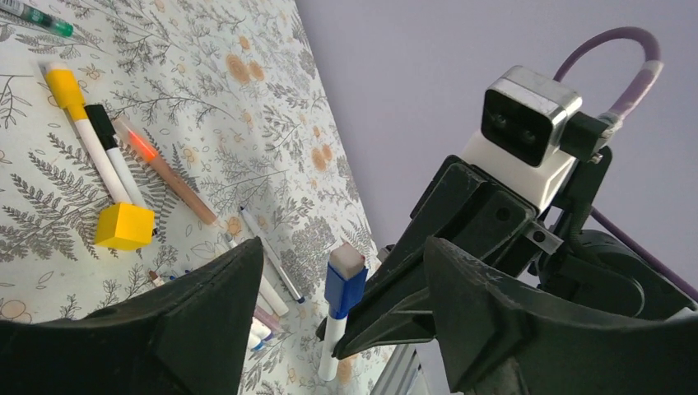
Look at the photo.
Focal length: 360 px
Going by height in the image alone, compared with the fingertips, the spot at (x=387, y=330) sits lower.
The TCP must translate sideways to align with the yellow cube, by 5.9 inches left.
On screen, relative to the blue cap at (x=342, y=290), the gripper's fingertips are higher.
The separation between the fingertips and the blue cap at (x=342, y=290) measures 0.7 inches.
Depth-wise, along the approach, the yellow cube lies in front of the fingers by 2.4 inches.
